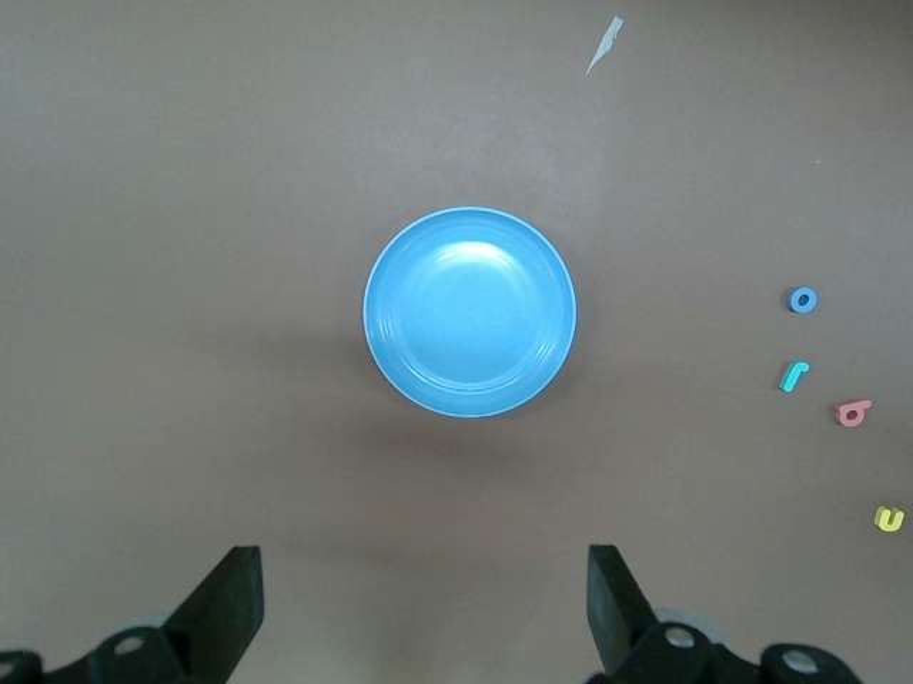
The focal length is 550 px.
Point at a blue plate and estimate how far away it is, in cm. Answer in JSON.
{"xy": [471, 305], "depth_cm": 53.0}
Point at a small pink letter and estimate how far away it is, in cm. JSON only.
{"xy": [850, 413], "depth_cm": 56.0}
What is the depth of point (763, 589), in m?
0.60
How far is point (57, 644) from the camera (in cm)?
60.6
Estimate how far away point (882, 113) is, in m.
0.50
